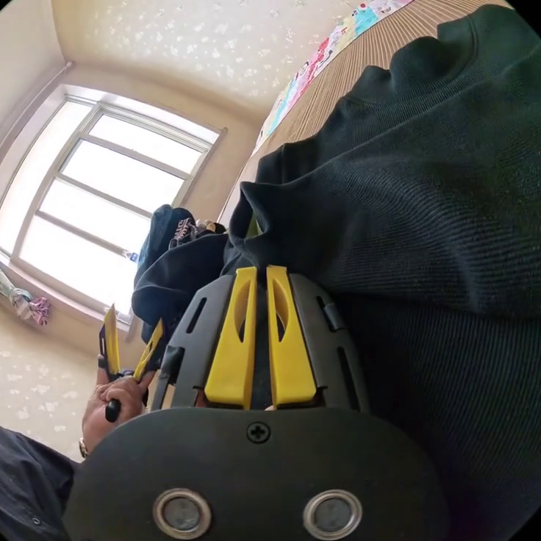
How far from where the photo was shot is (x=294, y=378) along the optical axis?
6.3cm

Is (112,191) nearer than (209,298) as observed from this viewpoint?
No

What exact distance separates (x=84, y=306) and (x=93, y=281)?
0.856 ft

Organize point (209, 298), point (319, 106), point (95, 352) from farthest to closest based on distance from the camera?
point (95, 352) > point (319, 106) > point (209, 298)

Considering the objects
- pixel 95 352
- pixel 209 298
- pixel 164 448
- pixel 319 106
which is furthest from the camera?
pixel 95 352

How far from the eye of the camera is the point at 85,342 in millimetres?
1318

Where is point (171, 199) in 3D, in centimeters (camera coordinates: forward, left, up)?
(174.6, 93.6, 68.4)

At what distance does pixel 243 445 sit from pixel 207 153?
205.6 cm

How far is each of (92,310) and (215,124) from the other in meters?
2.145

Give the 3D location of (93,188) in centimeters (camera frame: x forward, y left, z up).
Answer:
(143.7, 170.6, 81.7)

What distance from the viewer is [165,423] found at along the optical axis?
42 mm

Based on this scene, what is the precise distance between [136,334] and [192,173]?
1556mm

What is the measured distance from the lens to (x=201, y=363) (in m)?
0.066

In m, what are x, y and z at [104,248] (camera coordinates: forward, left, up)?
(1.501, 1.524, 0.210)

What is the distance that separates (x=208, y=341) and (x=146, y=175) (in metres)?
2.189

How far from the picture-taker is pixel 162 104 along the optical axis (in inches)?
58.75

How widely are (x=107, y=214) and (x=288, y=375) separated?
2.182 m

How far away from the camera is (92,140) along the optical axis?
4.564 ft

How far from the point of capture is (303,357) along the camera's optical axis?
0.231 feet

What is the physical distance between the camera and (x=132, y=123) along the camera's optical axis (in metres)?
1.560

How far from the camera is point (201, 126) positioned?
64.91 inches

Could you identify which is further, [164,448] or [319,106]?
[319,106]

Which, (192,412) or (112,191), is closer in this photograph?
(192,412)
